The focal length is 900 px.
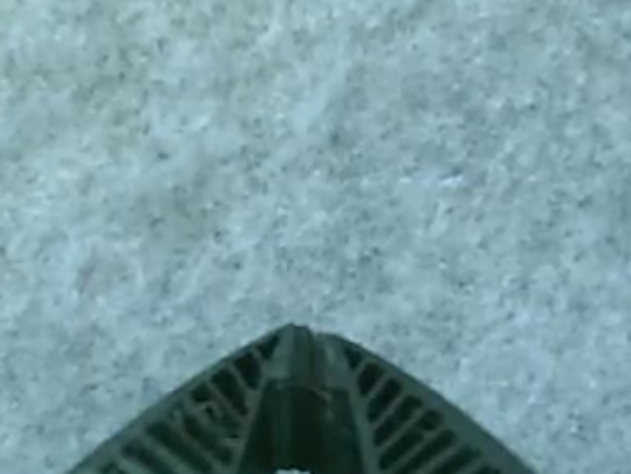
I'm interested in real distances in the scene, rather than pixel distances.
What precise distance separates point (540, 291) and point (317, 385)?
4.2 centimetres

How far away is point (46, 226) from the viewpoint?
15.5 cm

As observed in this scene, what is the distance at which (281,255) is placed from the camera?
0.481 feet

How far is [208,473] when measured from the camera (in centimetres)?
9.9

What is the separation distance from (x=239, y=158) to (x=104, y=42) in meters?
0.033

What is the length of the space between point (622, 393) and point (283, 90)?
0.072 meters

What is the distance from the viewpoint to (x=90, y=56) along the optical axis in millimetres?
158

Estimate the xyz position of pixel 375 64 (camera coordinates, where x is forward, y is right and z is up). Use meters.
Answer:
(0.147, 0.010, 0.029)

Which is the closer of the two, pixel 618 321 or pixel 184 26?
pixel 618 321

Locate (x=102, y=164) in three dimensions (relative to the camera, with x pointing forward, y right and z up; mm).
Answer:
(155, -36, 12)

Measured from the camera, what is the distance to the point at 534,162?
5.53 inches

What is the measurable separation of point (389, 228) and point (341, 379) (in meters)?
0.035

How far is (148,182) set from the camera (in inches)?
6.01

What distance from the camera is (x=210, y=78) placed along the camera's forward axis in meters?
0.153

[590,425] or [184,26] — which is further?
[184,26]

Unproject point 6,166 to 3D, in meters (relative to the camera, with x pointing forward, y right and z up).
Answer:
(0.158, -0.053, 0.012)

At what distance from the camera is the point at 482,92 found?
0.470ft

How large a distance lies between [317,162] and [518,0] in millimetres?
42

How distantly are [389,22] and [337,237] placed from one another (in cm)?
3.7

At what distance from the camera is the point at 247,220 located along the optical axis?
0.487 ft
